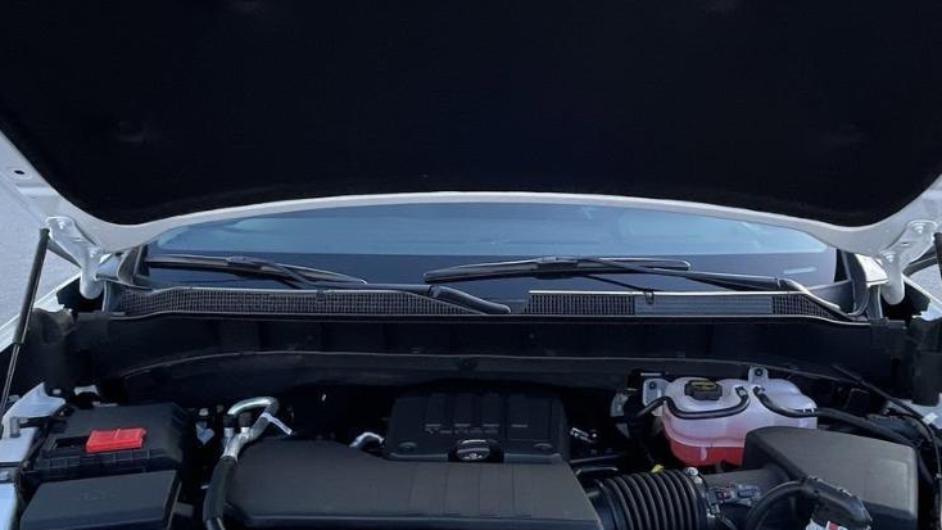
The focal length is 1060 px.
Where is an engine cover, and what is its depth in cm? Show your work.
Location: (401, 498)
Edge pixels: (232, 489), (593, 510)
Size in pixels = sqrt((593 - 232)^2 + (510 - 489)^2) = 362 px
Actual size: about 42.0 cm
Depth = focal length * actual size / size in pixels = 1060 * 42.0 / 362 = 123.0 cm
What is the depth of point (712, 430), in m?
1.399
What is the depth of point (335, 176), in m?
1.509
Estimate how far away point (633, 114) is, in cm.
139.6
